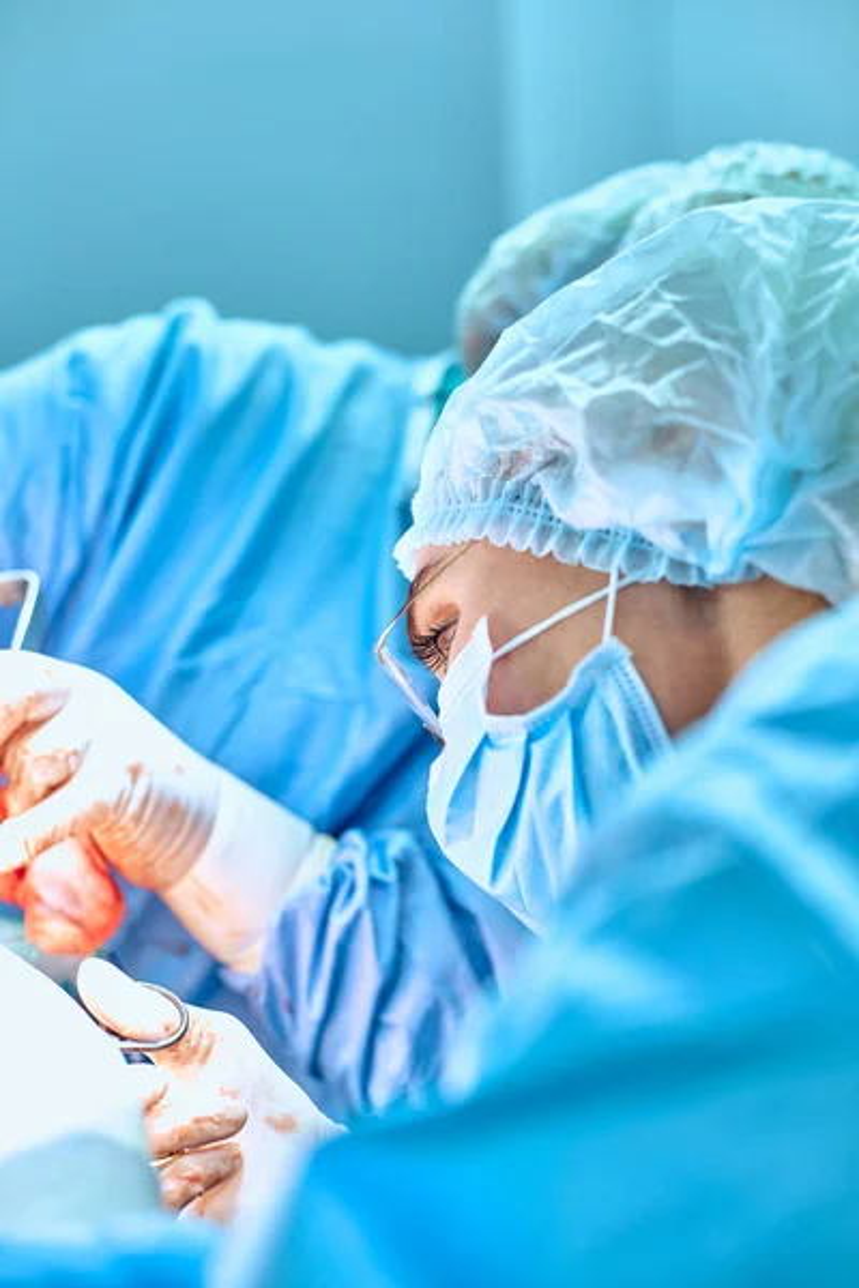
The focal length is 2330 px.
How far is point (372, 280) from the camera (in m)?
1.644
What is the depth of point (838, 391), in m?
0.850
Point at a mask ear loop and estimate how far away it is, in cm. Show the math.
Location: (610, 599)
Edges: (606, 642), (617, 561)
Apparent span = sqrt((617 - 606)^2 + (642 - 561)^2) = 82 px
Physical span: about 3.1 cm
Depth = focal length * physical span / apparent span = 2330 * 3.1 / 82 = 88.1 cm
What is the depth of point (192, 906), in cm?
112.9
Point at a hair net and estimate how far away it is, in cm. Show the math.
Location: (550, 254)
Edges: (458, 331), (668, 162)
Apparent span = sqrt((668 - 458)^2 + (331 - 162)^2) = 270 px
Physical span: about 14.8 cm
Depth = focal length * physical span / apparent span = 2330 * 14.8 / 270 = 127.7 cm
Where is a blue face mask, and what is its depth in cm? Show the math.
Location: (535, 767)
Edges: (479, 883), (617, 587)
Apparent span = sqrt((617 - 479)^2 + (883 - 587)^2) = 327 px
Physical span: about 12.7 cm
Depth = focal length * physical span / apparent span = 2330 * 12.7 / 327 = 90.5 cm
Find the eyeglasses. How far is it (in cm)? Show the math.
Location: (400, 670)
Edges: (428, 733), (434, 569)
Apparent span = sqrt((434 - 428)^2 + (733 - 569)^2) = 164 px
Physical span: about 7.3 cm
Depth = focal length * physical span / apparent span = 2330 * 7.3 / 164 = 103.7 cm
